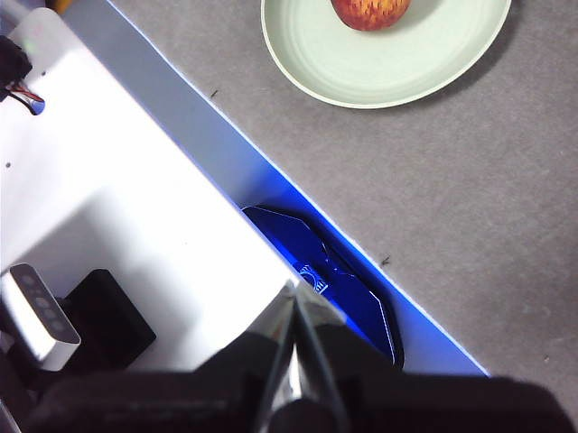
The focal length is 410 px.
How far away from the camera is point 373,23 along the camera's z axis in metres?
0.32

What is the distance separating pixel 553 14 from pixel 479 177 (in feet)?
0.46

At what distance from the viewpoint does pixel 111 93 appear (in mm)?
408

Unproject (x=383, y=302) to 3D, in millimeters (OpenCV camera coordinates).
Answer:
(214, 216, 1003)

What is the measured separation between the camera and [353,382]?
0.07m

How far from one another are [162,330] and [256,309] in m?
0.09

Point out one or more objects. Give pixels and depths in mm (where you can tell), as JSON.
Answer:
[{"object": "plate", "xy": [397, 63], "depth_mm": 337}, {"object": "apple", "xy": [369, 12]}]

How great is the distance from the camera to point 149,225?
0.38m

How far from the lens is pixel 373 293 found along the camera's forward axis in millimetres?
1001

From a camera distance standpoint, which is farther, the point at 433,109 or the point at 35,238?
the point at 35,238

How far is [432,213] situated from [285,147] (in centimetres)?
13.4

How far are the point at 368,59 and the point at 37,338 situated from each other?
32.3 centimetres

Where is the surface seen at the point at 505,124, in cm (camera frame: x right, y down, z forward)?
(16.0, -7.0, 31.3)

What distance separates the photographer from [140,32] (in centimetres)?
41.3

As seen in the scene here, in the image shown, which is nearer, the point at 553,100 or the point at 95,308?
the point at 553,100

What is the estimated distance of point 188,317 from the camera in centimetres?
35.4

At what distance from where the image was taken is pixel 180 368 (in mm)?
349

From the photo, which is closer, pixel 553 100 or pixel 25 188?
pixel 553 100
